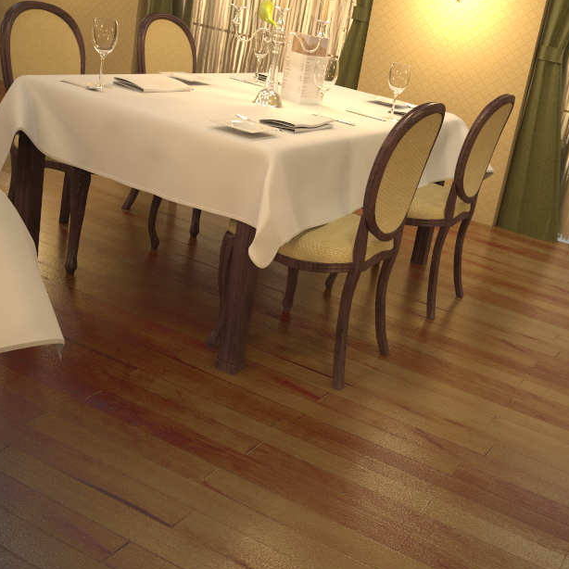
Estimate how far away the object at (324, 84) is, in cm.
298.6
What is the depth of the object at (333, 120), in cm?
310.6
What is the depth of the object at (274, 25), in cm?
333.2
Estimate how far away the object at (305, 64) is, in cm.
333.8
